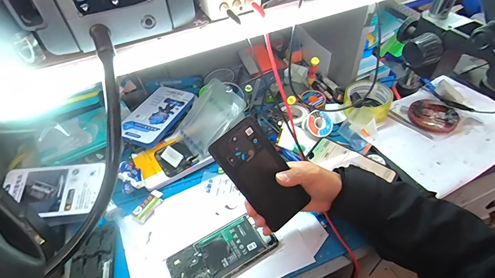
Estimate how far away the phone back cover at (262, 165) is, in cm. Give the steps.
Edge pixels: (228, 131), (294, 215)
Actual span ~ 14.7 cm
Span in pixels = sqrt((294 - 228)**2 + (215 - 131)**2) = 107 px
Focal length ~ 290 px
Depth = focal length * actual span / span in pixels = 290 * 14.7 / 107 = 39.8 cm
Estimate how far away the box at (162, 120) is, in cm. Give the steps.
Edge pixels: (130, 143), (185, 91)
Actual span ~ 16.1 cm
Span in pixels = sqrt((185 - 130)**2 + (143 - 91)**2) = 76 px
Depth = focal length * actual span / span in pixels = 290 * 16.1 / 76 = 61.4 cm
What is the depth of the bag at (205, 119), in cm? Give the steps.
Edge pixels: (233, 92), (186, 144)
Actual span ~ 13.6 cm
Span in pixels = sqrt((233 - 186)**2 + (144 - 92)**2) = 70 px
Depth = focal length * actual span / span in pixels = 290 * 13.6 / 70 = 56.3 cm
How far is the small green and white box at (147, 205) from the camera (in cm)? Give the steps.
Edge pixels: (161, 192), (135, 220)
Actual span ~ 6.8 cm
Span in pixels = sqrt((161 - 135)**2 + (220 - 192)**2) = 38 px
Depth = focal length * actual span / span in pixels = 290 * 6.8 / 38 = 51.9 cm
